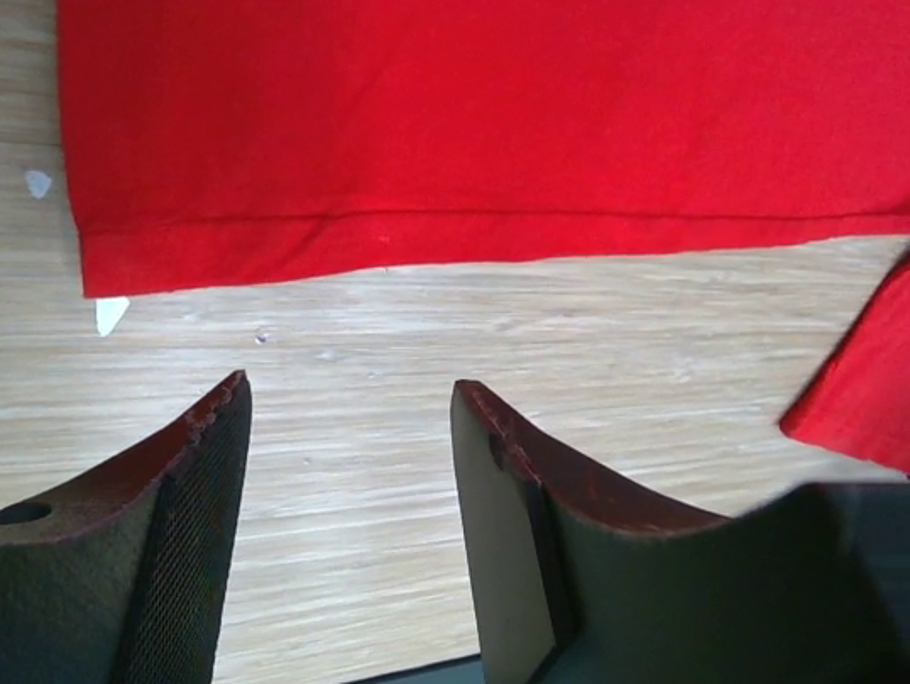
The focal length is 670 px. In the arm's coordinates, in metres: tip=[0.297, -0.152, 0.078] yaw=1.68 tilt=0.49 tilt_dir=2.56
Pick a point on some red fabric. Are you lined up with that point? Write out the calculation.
Red fabric: at (851, 410)
Spot straight below the gripper: (288, 272)
Offset right in the image ~ 0.305 m
Offset up in the image ~ -0.129 m
Image right, in the arm's axes = (cos(yaw), sin(yaw)) = (cos(1.68), sin(1.68)) = (-0.109, 0.994)
Image up, in the arm's axes = (-sin(yaw), cos(yaw)) = (-0.994, -0.109)
Move = offset right * image right + offset up * image up = 0.305 * (-0.109, 0.994) + (-0.129) * (-0.994, -0.109) = (0.095, 0.317) m
Target = tip + move = (0.297, -0.152) + (0.095, 0.317) = (0.392, 0.165) m
Distance to move = sqrt(0.095**2 + 0.317**2) = 0.331 m
Lined up (within 0.02 m)? 0.331 >= 0.02, so no
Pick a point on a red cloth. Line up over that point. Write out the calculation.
Red cloth: at (310, 88)
Spot straight below the gripper: (288, 272)
Offset right in the image ~ 0.009 m
Offset up in the image ~ 0.054 m
Image right, in the arm's axes = (cos(yaw), sin(yaw)) = (cos(1.68), sin(1.68)) = (-0.109, 0.994)
Image up, in the arm's axes = (-sin(yaw), cos(yaw)) = (-0.994, -0.109)
Move = offset right * image right + offset up * image up = 0.009 * (-0.109, 0.994) + 0.054 * (-0.994, -0.109) = (-0.055, 0.003) m
Target = tip + move = (0.297, -0.152) + (-0.055, 0.003) = (0.242, -0.149) m
Distance to move = sqrt((-0.055)**2 + 0.003**2) = 0.055 m
Lined up before the move (within 0.02 m)? 0.055 >= 0.02, so no
